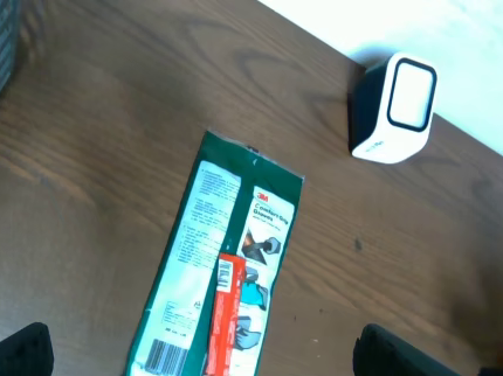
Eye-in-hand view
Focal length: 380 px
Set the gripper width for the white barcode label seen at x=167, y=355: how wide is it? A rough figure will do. 36 mm.
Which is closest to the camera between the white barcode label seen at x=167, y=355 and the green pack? The white barcode label.
